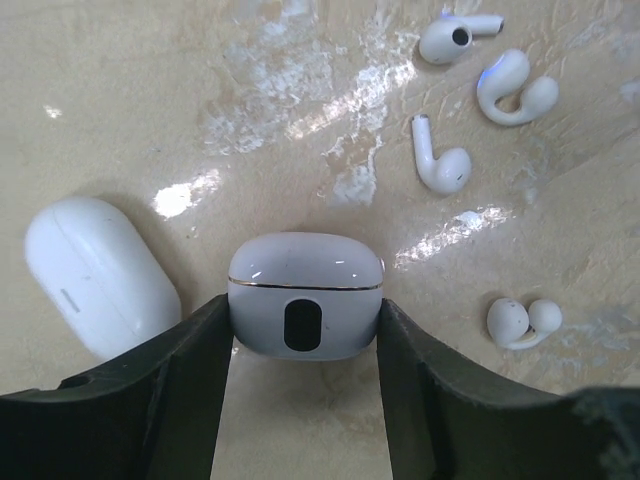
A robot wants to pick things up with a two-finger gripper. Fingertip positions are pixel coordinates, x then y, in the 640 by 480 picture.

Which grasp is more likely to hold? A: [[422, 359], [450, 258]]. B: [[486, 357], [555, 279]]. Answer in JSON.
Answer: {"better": "B", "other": "misses"}

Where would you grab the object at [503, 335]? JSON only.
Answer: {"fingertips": [[505, 371], [529, 270]]}

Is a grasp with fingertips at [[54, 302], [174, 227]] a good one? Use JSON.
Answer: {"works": true}

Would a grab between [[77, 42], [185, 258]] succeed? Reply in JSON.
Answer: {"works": false, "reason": "slips"}

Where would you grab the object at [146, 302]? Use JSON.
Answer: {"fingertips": [[107, 155], [114, 372]]}

